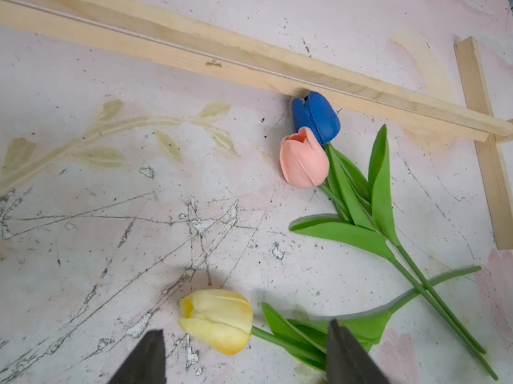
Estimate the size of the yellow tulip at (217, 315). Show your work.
True size: about 4.4 cm
Edge pixels: (184, 298), (251, 334)
Size in the image = sqrt((251 - 184)^2 + (334 - 298)^2) = 76 px
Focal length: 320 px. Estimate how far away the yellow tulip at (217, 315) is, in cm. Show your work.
Depth = focal length * true size / size in the image = 320 * 4.4 / 76 = 18.5 cm
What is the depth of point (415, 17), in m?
0.42
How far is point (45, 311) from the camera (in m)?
0.17
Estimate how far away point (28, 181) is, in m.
0.18
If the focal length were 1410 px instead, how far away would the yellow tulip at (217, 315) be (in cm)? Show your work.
Depth = focal length * true size / size in the image = 1410 * 4.4 / 76 = 81.6 cm
